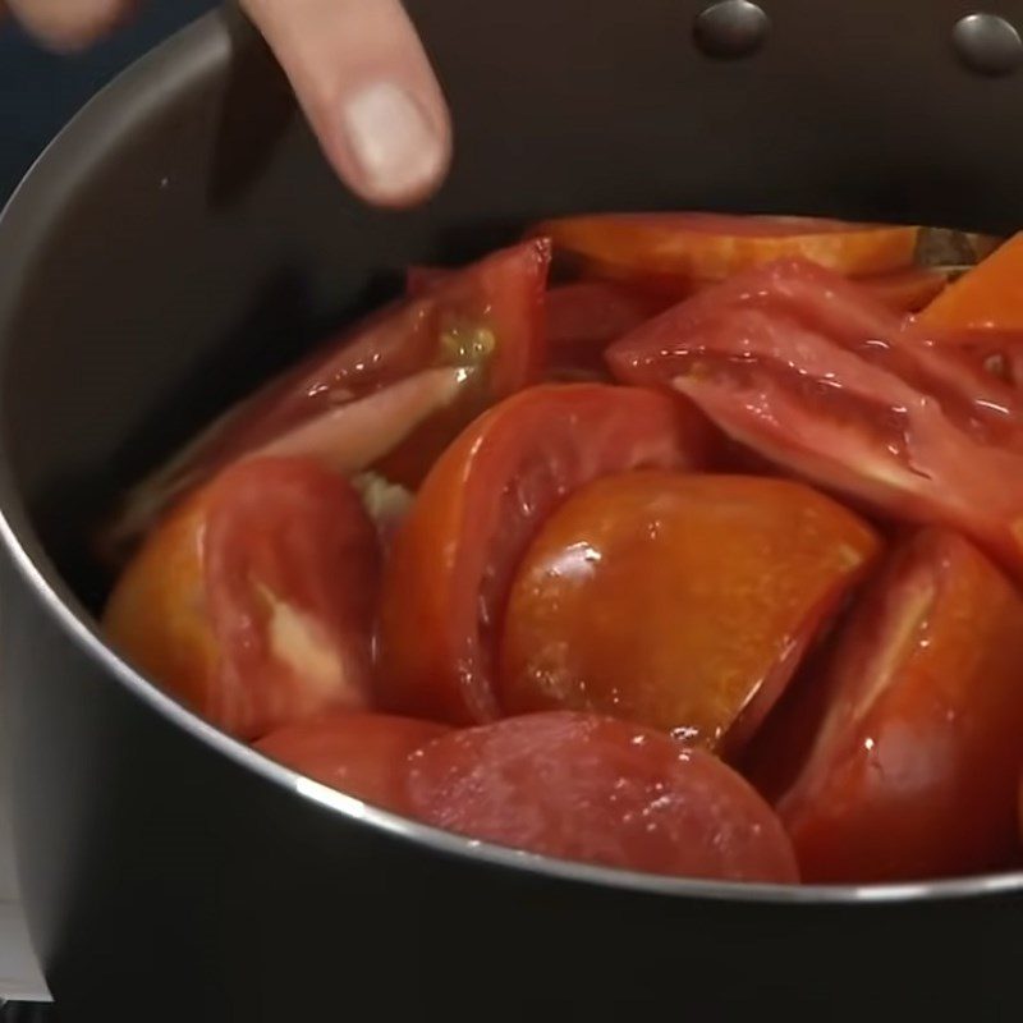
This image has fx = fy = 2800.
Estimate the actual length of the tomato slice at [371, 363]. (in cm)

I'd say 7.2 cm.

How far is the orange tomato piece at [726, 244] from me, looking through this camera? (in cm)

Close to 41.3 cm.

